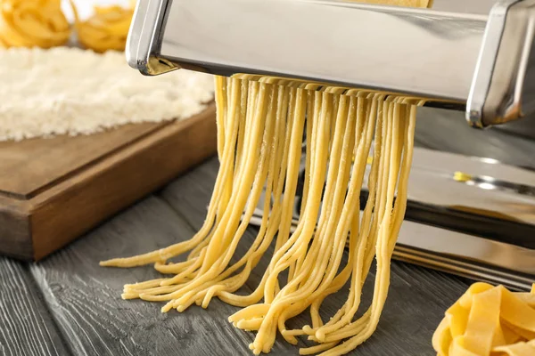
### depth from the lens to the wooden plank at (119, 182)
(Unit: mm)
649 millimeters

